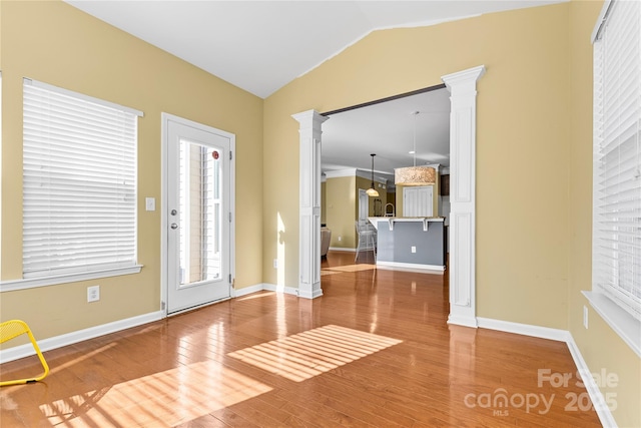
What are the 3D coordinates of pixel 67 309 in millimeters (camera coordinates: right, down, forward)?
(-2048, 771, 2566)

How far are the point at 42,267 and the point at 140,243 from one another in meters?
0.75

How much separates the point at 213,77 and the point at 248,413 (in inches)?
142

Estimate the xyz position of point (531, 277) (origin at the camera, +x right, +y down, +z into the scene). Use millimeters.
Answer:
(1833, 549, 2756)

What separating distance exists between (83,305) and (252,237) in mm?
2080

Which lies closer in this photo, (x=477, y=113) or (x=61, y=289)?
(x=61, y=289)

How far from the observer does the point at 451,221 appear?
3.10 meters

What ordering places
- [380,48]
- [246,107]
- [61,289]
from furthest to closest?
[246,107] > [380,48] > [61,289]

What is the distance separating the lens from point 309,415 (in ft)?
5.40

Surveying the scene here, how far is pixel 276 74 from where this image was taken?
4094mm

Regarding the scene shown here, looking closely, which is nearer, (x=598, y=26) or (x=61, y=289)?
(x=598, y=26)

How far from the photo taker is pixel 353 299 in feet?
13.3

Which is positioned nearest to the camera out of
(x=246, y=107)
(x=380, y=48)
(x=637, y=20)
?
(x=637, y=20)

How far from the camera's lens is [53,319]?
98.0 inches

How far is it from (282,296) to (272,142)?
213cm

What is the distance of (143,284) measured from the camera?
3096mm

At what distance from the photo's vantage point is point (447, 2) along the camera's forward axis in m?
2.90

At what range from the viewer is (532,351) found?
95.6 inches

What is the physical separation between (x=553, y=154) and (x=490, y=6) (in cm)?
144

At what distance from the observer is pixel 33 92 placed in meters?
2.41

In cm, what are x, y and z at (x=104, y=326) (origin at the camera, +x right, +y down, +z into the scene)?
(-189, 98, 278)

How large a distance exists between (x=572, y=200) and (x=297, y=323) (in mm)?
2566

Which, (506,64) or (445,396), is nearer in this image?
(445,396)
